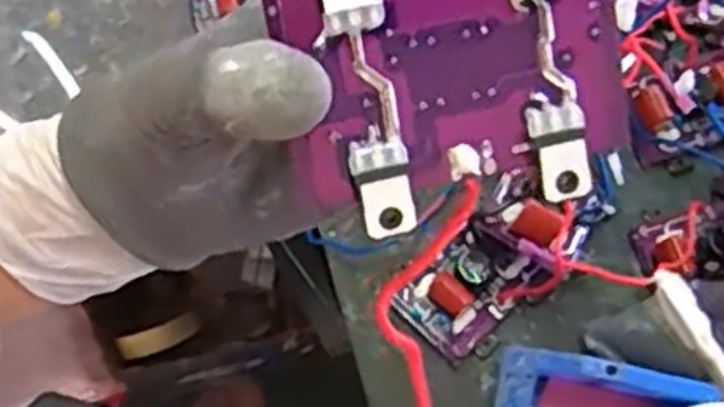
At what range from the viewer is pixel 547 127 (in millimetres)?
273

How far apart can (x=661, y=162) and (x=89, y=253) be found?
44.8cm

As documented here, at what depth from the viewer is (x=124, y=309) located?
3.365 feet

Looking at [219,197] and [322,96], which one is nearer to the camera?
[322,96]

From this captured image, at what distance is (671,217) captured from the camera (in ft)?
2.111

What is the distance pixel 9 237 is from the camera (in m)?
0.325

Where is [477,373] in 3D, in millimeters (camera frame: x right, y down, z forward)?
(74, 108, 620)

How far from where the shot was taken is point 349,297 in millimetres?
637

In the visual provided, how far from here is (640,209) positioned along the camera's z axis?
657 mm

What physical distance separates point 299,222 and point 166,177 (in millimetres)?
48

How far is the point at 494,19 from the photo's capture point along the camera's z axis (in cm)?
26.9

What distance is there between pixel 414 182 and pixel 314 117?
0.127 feet

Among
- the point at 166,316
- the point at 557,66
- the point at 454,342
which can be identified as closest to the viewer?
the point at 557,66

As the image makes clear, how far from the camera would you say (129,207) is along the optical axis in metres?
0.311

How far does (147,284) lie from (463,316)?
506 millimetres

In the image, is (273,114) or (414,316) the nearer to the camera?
(273,114)

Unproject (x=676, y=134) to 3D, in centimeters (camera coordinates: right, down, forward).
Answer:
(21.6, -4.7, 66.1)

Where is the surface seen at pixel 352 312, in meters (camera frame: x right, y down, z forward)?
(-0.006, 0.071, 0.635)

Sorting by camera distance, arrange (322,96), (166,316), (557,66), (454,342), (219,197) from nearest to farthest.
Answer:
(322,96) → (557,66) → (219,197) → (454,342) → (166,316)

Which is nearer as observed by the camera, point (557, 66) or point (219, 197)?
point (557, 66)

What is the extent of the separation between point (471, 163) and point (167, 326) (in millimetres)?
798

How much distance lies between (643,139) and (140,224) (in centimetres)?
43.3

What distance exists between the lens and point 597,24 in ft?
0.895
